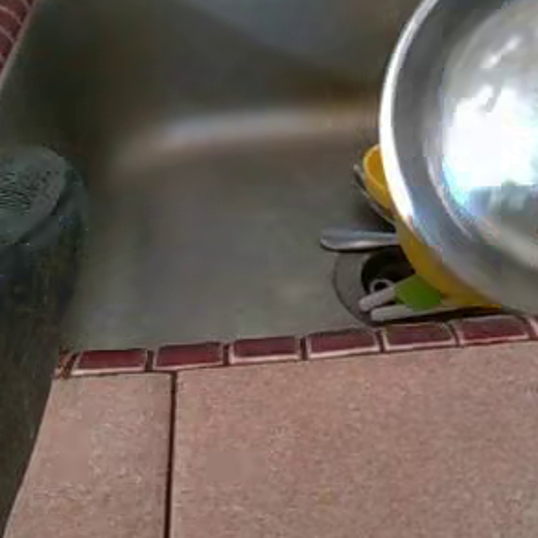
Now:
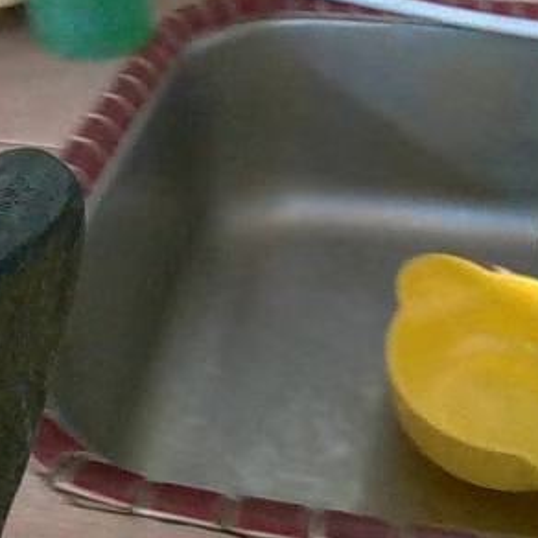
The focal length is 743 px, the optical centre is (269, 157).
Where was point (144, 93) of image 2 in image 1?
[9, 38]
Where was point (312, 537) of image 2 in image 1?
[231, 359]
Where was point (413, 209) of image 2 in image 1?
[290, 115]
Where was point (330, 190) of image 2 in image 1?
[210, 111]
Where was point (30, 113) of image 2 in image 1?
out of view
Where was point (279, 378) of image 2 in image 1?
[191, 288]
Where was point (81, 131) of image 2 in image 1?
out of view
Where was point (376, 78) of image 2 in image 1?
out of view
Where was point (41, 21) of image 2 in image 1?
out of view
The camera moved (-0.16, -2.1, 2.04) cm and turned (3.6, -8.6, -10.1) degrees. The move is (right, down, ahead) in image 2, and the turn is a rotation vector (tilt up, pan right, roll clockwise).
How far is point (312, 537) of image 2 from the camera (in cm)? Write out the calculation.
Match in image 1: (231, 359)
Lens distortion: small
Without the rotation = (231, 359) rotated by (-3.6, 8.6, 10.1) degrees = (303, 410)
Parallax in y = 410 - 537 = -127 px
Pixels from centre = 410 - 157 = 253 px
Depth = (focal length × move down - pixels from centre × move ahead) / parallax = (743 × (-2.1) - 253 × 2.04) / (-127) = (-1560.3 - 516.12) / (-127) = -2076.42 / (-127) = 16.3 cm
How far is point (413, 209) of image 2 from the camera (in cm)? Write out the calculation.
Match in image 1: (290, 115)
Lens distortion: small
Without the rotation = (290, 115) rotated by (-3.6, 8.6, 10.1) degrees = (405, 176)
Parallax in y = 176 - 209 = -33 px
Pixels from centre = 176 - 157 = 19 px
Depth = (focal length × move down - pixels from centre × move ahead) / parallax = (743 × (-2.1) - 19 × 2.04) / (-33) = (-1560.3 - 38.76) / (-33) = -1599.06 / (-33) = 48.5 cm
